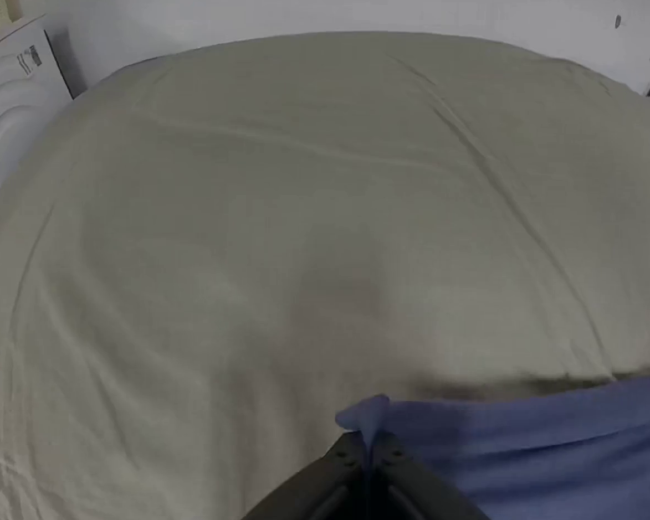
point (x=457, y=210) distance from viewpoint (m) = 0.197
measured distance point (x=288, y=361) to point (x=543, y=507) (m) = 0.144
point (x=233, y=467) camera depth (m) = 0.119
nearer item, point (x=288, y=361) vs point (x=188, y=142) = point (x=288, y=361)
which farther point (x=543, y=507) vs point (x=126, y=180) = point (x=126, y=180)
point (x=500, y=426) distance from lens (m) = 0.110
